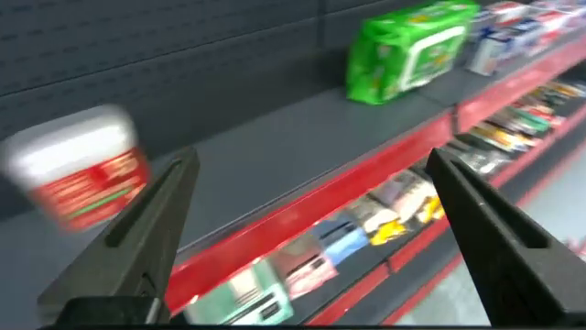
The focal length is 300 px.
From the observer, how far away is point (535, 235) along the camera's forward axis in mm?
81

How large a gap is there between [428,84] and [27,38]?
0.538 metres

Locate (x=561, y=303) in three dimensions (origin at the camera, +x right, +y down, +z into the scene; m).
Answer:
(0.056, 0.028, 0.064)

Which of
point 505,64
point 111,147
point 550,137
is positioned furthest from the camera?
point 550,137

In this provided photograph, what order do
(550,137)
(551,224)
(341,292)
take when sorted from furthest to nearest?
(551,224)
(550,137)
(341,292)

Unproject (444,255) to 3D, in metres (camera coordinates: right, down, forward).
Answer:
(0.555, 0.310, 1.123)

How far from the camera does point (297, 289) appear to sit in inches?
24.54

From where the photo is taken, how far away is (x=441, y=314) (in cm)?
110.1

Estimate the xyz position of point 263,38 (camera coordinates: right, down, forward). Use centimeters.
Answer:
(-5.8, -24.2, 54.4)

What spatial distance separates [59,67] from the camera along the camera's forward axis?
396 millimetres

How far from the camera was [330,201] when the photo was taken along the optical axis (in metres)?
0.330

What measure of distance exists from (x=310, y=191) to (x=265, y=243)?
0.229 ft

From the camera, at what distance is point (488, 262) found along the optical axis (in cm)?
8.7

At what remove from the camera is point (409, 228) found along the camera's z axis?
0.764 m

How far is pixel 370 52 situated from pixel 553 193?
163.7 cm

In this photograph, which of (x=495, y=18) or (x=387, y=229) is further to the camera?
(x=387, y=229)

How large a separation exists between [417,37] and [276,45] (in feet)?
0.935

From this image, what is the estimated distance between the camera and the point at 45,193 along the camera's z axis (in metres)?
0.248

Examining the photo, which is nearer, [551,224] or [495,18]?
[495,18]

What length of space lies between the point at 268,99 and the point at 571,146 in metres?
1.768

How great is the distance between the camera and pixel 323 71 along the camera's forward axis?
0.518 meters

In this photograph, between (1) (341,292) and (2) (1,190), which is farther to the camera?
(1) (341,292)

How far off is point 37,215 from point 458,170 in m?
0.371
